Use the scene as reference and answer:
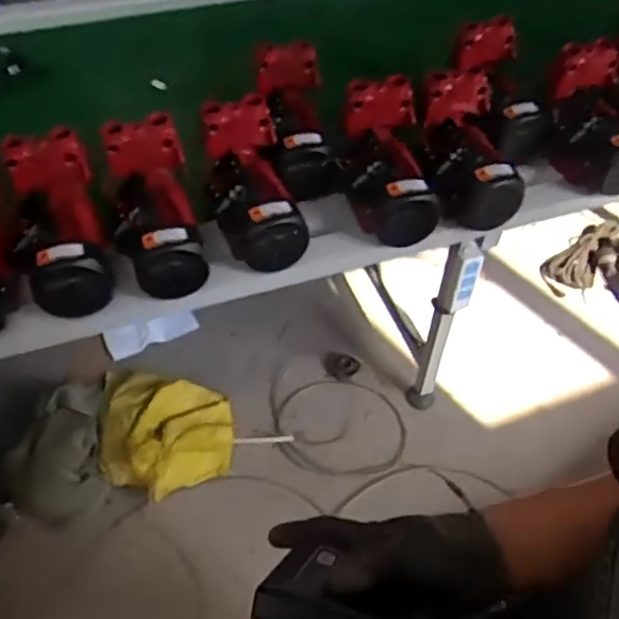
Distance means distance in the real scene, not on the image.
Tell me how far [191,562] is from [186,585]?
5.1 cm

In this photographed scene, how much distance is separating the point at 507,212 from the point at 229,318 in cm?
96.1

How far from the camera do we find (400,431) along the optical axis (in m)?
1.629

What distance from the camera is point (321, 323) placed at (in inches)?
74.15

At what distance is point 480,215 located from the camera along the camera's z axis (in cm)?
106.2

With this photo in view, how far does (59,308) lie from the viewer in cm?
100.2

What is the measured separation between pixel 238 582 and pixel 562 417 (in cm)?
92.7

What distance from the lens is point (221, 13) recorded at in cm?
170.4

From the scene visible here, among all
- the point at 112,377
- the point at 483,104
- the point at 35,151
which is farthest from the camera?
the point at 112,377

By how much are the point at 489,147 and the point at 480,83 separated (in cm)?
11.4

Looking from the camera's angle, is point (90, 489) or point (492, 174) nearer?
point (492, 174)

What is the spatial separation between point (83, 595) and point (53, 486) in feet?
0.943

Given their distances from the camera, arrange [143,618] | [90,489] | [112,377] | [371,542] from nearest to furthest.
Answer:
[371,542] → [143,618] → [90,489] → [112,377]

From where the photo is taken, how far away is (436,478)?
5.164 ft

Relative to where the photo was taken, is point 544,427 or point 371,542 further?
point 544,427

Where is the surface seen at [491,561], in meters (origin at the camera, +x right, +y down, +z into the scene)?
(0.135, 0.186, 0.470)

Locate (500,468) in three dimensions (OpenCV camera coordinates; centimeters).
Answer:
(48.1, 40.1, 160.2)

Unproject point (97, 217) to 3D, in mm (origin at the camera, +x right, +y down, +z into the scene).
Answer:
(-333, -144, 998)

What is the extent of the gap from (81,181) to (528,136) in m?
0.776

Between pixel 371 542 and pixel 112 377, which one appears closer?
pixel 371 542

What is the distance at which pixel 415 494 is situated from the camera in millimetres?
1565

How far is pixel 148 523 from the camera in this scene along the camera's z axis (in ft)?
4.850

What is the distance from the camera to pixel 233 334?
1.852m
